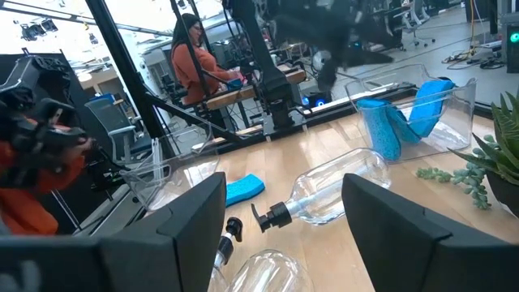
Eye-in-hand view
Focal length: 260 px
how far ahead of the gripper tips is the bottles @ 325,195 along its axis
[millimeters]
About 215 millimeters along the axis.
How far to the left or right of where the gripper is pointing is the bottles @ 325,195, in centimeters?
About 8.0 centimeters right.
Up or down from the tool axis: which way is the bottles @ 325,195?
You'd move down.
